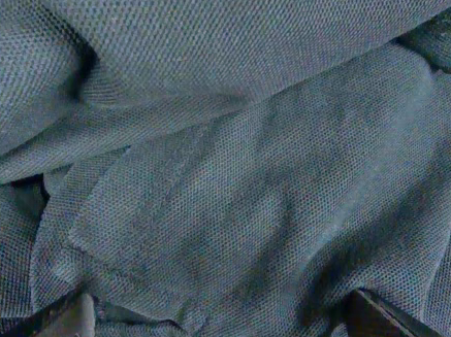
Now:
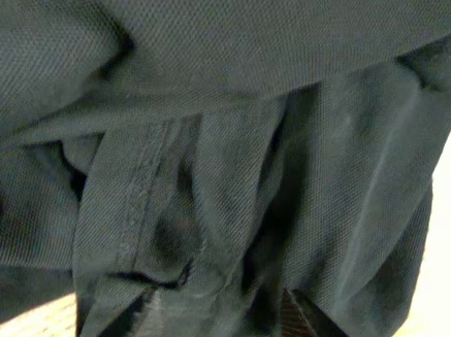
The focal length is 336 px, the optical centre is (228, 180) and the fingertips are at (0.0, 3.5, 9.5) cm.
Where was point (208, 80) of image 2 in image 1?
[185, 85]
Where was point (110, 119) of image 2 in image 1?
[90, 144]
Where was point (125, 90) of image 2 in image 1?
[101, 108]
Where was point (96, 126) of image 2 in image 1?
[75, 156]
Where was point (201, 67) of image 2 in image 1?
[172, 69]
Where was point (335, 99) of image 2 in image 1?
[332, 93]
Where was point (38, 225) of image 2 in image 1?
[14, 269]
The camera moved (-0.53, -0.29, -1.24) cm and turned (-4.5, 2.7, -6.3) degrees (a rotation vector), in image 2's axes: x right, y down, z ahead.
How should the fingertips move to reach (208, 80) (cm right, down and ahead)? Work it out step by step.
Match in image 1: (185, 85)
Lens distortion: small
Corrected for the turn = (185, 85) rotated by (4.5, -2.7, 6.3) degrees = (180, 50)
Parallax in y = 50 - 80 = -30 px
Pixels from centre = 50 - 180 = -130 px
Depth = (focal length · move down - pixels from centre · move ahead) / parallax = (336 · (-0.29) - (-130) · (-1.24)) / (-30) = (-97.44 - 161.2) / (-30) = -258.64 / (-30) = 8.6 cm
Right of the camera = (x - centre x) · depth / focal length = (208 - 228) · 8.6 / 336 = -0.5 cm
Down from the camera = (y - centre y) · depth / focal length = (80 - 180) · 8.6 / 336 = -2.6 cm
Offset = (right, down, depth) - fingertips = (-0.5, -2.6, 8.6) - (0.0, 3.5, 9.5) = (-0.5, -6.1, -0.9) cm
Between the fingers? no
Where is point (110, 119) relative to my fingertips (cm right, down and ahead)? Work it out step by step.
Match in image 1: (90, 144)
Lens distortion: small
Corrected for the turn = (90, 144) rotated by (4.5, -2.7, 6.3) degrees = (76, 100)
Parallax in x = 76 - 110 = -34 px
Pixels from centre = 76 - 228 = -152 px
Depth = (focal length · move right - pixels from centre · move ahead) / parallax = (336 · (-0.53) - (-152) · (-1.24)) / (-34) = (-178.08 - 188.48) / (-34) = -366.56 / (-34) = 10.8 cm
Right of the camera = (x - centre x) · depth / focal length = (110 - 228) · 10.8 / 336 = -3.8 cm
Down from the camera = (y - centre y) · depth / focal length = (119 - 180) · 10.8 / 336 = -2.0 cm
Offset = (right, down, depth) - fingertips = (-3.8, -2.0, 10.8) - (0.0, 3.5, 9.5) = (-3.8, -5.5, 1.3) cm
Between the fingers? no
